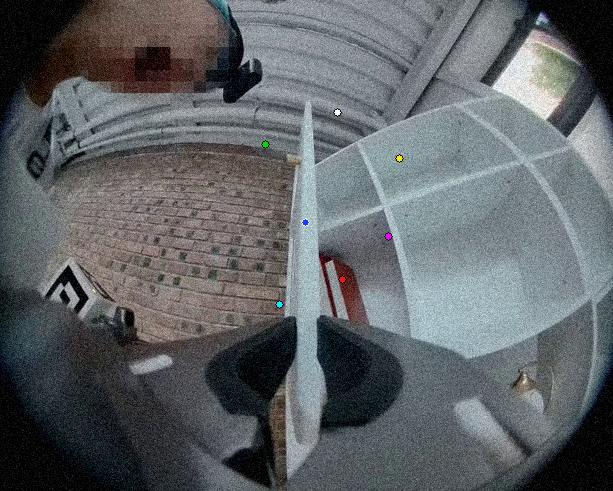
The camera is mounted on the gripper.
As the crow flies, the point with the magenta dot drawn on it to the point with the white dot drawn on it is 96 cm.
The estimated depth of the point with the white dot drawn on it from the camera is 79 cm.
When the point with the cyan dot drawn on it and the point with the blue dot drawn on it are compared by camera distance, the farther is the point with the cyan dot drawn on it.
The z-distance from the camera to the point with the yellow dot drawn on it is 48 cm.
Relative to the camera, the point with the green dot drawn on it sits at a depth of 107 cm.
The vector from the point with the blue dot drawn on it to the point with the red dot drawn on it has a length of 33 cm.
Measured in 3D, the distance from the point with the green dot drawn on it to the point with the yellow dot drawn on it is 107 cm.
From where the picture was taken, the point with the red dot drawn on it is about 42 cm away.
